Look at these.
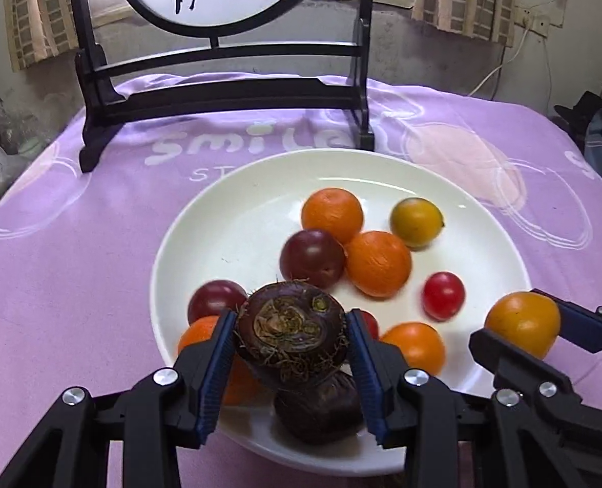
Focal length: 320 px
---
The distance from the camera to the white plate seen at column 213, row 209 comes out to 0.237 metres.
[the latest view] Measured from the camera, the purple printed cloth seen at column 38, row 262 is 0.212 metres away.
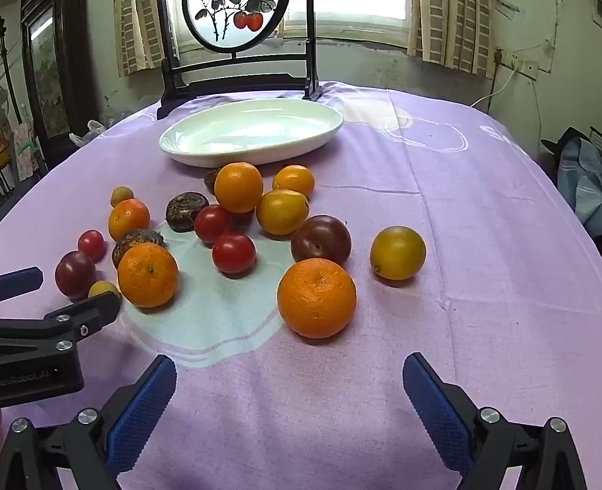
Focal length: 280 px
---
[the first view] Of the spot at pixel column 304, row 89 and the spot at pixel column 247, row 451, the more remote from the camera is the spot at pixel column 304, row 89.
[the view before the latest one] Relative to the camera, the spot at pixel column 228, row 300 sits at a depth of 0.162 metres.
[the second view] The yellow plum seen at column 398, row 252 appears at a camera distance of 0.177 metres.
